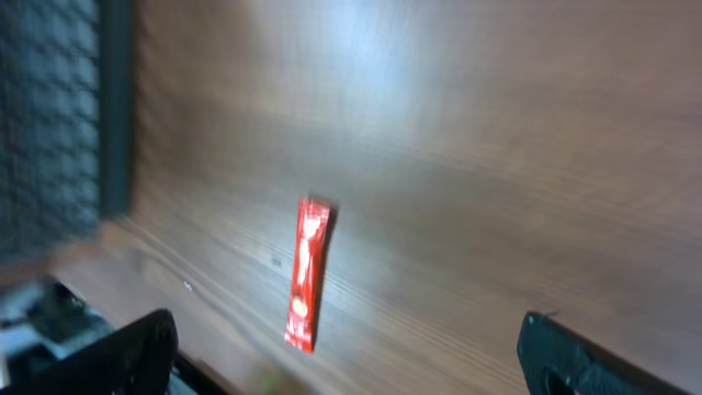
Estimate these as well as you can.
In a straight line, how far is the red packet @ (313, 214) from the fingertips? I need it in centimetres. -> 21.9cm
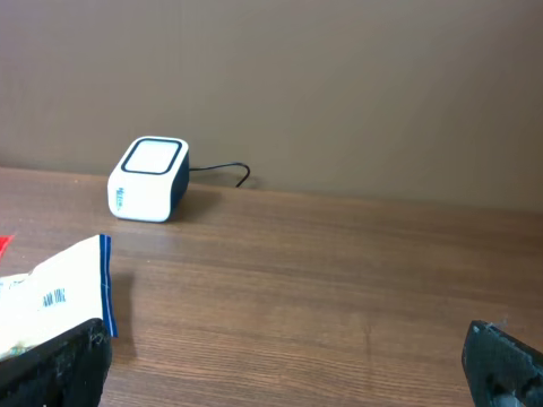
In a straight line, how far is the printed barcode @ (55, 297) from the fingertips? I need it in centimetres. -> 28.5cm
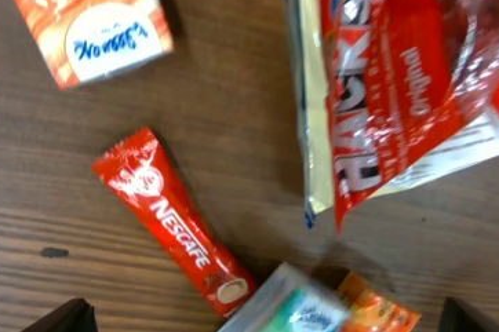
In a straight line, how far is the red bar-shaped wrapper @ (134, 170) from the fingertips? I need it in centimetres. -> 13.7cm
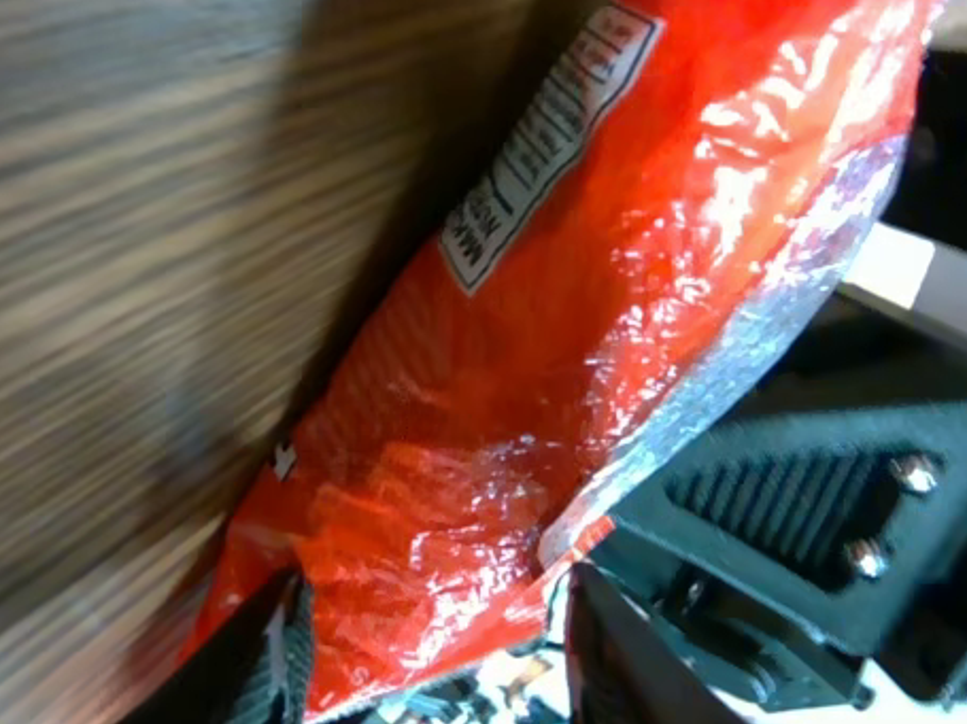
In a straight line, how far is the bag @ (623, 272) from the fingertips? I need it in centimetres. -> 5.2cm
